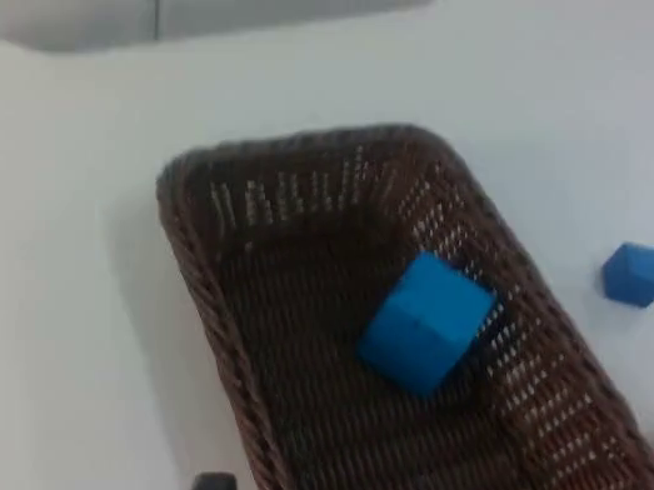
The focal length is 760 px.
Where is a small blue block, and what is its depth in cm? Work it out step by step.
Pixel: (630, 273)
Endpoints: (627, 243), (627, 304)
Size in the image = 304 - 243 = 61 px
Actual size ≈ 4.2 cm
Depth = focal length × actual size / size in the image = 760 × 4.2 / 61 = 52.3 cm
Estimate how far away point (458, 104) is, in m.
0.637
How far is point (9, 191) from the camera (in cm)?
49.3
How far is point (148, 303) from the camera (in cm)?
46.3
